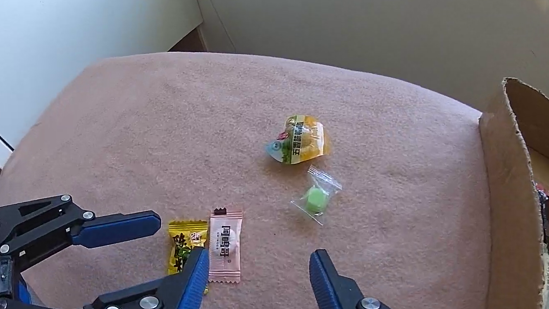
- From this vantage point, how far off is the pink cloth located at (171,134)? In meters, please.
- 0.22 meters
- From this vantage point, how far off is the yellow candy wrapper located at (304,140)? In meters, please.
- 0.17 meters
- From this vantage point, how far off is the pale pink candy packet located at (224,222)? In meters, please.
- 0.16 meters
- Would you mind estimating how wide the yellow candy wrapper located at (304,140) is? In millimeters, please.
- 45 millimeters
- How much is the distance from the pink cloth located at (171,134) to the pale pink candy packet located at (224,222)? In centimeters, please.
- 11 centimeters
